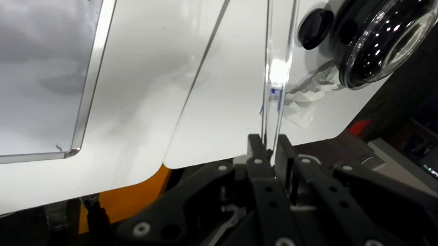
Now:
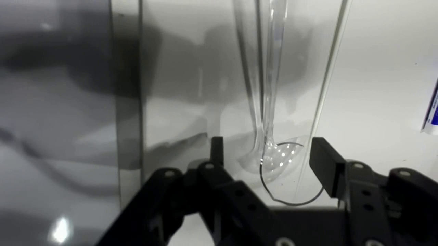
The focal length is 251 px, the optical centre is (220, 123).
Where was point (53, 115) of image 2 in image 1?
[58, 72]
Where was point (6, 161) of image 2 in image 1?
[34, 86]
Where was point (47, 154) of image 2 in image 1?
[51, 87]
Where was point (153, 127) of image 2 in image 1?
[101, 84]
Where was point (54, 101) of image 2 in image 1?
[61, 66]
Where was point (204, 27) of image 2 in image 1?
[134, 46]
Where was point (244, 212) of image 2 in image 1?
on the gripper
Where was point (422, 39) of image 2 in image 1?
[259, 67]
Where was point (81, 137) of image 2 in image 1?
[68, 83]
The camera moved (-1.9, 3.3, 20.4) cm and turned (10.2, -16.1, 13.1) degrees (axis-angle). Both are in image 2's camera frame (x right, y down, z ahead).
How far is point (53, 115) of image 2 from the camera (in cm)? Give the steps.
In image 1: (58, 72)
Lens distortion: small
Without the rotation = (58, 72) rotated by (-10.2, 16.1, -13.1) degrees = (144, 146)
Shift in x = 144 − 53 = 91 px
Pixels from centre = 144 − 220 = -76 px
Depth = (focal length × move right − pixels from centre × move ahead) / shift = (251 × (-1.9) − (-76) × 20.4) / 91 = (-476.9 − (-1550.4)) / 91 = 1073.5 / 91 = 11.8 cm
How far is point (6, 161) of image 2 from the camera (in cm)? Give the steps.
In image 1: (34, 86)
Lens distortion: small
Without the rotation = (34, 86) rotated by (-10.2, 16.1, -13.1) degrees = (128, 163)
Shift in x = 128 − 6 = 122 px
Pixels from centre = 128 − 220 = -92 px
Depth = (focal length × move right − pixels from centre × move ahead) / shift = (251 × (-1.9) − (-92) × 20.4) / 122 = (-476.9 − (-1876.8)) / 122 = 1399.9 / 122 = 11.5 cm
